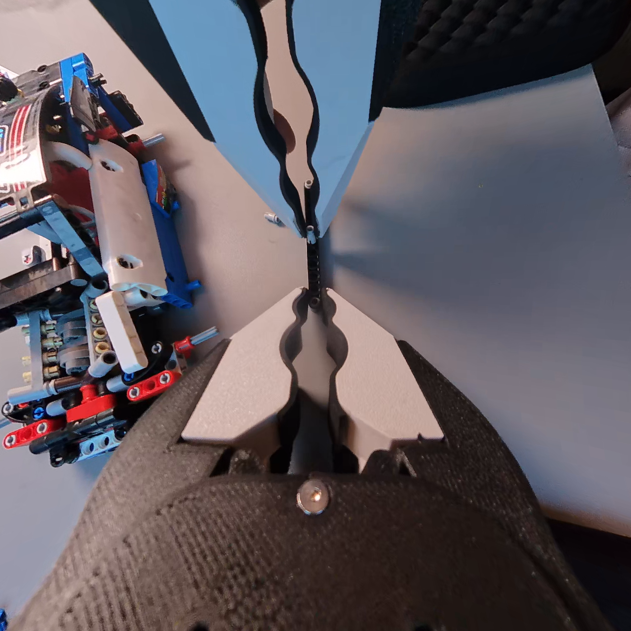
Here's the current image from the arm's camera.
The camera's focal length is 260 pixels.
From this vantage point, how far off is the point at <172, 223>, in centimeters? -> Approximately 18 cm.
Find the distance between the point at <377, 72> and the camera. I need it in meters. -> Approximately 0.08 m.
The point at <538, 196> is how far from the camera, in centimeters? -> Approximately 16 cm.
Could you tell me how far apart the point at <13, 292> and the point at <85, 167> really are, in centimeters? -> Approximately 7 cm.
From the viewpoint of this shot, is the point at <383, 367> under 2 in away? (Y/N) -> N.
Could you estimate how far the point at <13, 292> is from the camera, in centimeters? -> Approximately 12 cm.
